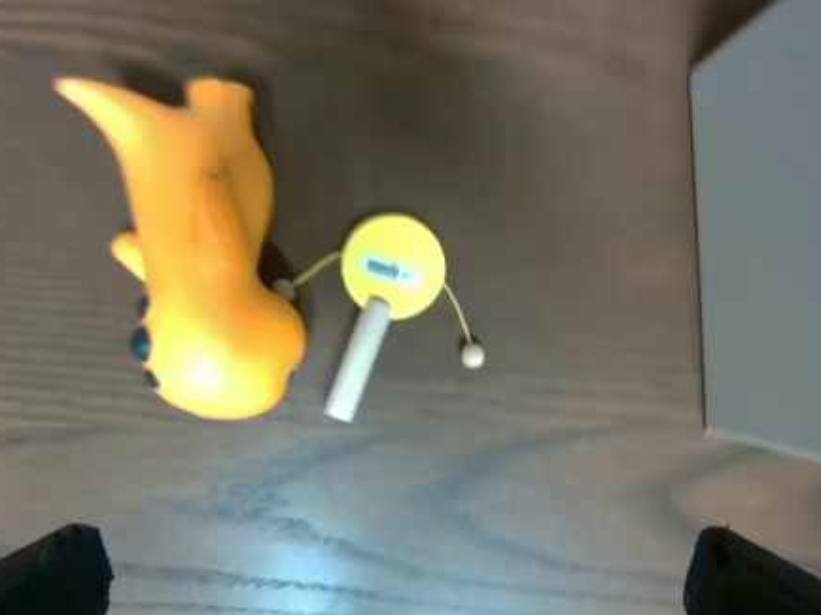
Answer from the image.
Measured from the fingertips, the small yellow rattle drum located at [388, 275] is 8.3 in away.
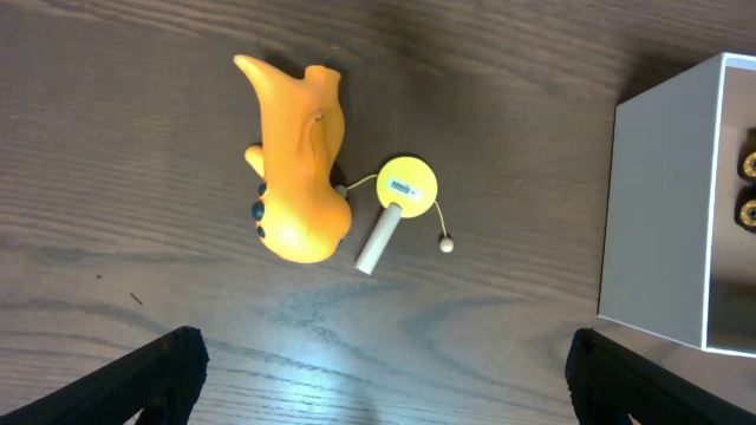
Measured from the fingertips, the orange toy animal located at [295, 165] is 7.1 in away.
